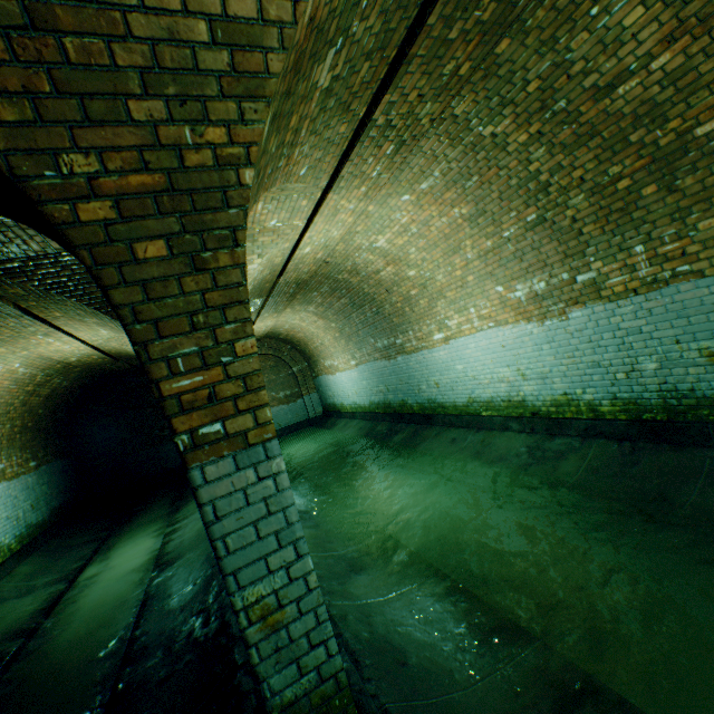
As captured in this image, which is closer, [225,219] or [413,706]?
[225,219]

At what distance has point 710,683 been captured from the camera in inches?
86.4

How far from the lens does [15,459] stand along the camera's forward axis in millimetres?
9164

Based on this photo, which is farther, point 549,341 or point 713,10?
point 549,341

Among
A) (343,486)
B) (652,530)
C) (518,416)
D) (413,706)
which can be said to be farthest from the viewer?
(343,486)

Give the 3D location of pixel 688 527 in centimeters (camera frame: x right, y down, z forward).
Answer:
(309, 158, 332)

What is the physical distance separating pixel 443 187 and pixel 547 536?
15.3 feet

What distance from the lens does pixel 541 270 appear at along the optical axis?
17.0 ft

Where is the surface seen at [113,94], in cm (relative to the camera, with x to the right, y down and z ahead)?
(-100, -108, 146)

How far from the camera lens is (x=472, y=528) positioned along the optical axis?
15.3ft

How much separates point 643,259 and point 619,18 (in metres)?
2.31

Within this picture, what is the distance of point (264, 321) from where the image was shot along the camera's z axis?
39.9 ft

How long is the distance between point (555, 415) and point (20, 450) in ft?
42.0

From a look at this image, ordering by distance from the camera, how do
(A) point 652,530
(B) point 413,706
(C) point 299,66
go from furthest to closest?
(A) point 652,530 → (B) point 413,706 → (C) point 299,66

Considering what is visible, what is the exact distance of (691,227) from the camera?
143 inches

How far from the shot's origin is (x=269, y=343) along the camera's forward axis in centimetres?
1662

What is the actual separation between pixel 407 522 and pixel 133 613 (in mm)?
4237

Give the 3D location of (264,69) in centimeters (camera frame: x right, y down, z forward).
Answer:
(-43, -134, 167)

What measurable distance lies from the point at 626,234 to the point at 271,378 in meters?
14.9

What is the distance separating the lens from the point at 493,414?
6988mm

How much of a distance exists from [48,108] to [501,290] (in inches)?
227

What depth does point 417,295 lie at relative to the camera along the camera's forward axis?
7727mm

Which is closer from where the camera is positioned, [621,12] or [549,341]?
[621,12]
